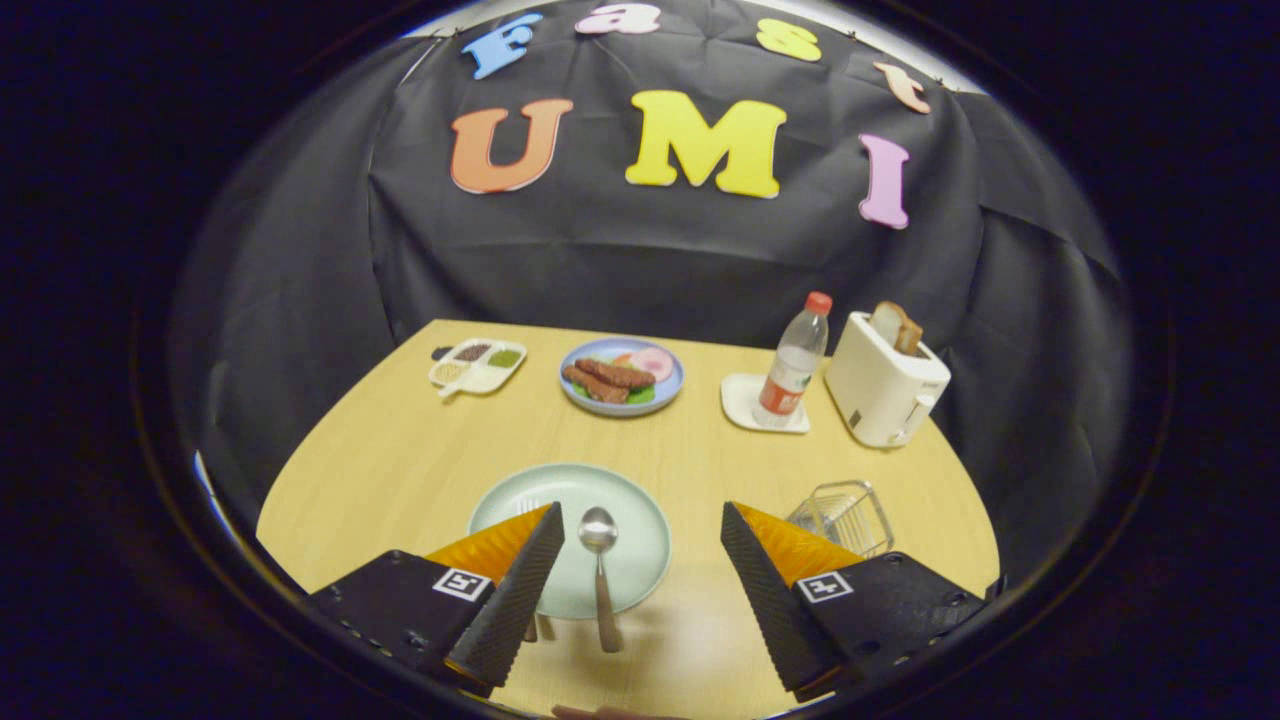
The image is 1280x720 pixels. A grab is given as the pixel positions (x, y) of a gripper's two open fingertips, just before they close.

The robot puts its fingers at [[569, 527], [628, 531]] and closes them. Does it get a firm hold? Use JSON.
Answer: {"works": true}

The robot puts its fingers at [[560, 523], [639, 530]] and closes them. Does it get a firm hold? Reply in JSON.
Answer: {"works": true}

